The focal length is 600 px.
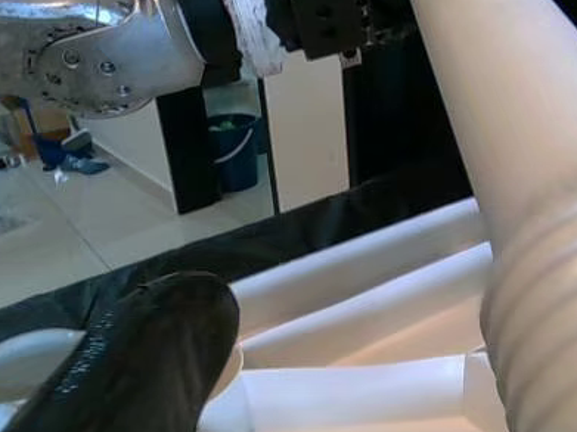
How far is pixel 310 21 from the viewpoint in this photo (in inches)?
8.21

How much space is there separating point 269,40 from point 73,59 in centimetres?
6.8

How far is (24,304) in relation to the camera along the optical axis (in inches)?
16.96

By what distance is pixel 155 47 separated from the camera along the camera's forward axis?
0.215m

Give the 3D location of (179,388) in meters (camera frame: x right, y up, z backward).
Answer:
(-0.014, -0.022, -0.077)

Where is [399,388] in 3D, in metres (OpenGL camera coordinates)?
(0.049, -0.077, -0.259)

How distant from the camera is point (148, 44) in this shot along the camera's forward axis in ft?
0.703

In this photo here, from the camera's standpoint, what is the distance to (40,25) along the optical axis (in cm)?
20.2

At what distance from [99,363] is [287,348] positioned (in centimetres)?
23.3

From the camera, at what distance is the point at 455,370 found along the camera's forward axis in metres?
0.260

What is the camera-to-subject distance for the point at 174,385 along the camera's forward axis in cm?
7.6

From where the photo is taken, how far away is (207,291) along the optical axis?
9.4cm

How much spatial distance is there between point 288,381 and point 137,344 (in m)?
0.190

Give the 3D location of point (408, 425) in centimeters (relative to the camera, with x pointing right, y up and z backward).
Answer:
(5.2, -9.2, -25.3)

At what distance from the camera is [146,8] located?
0.683ft
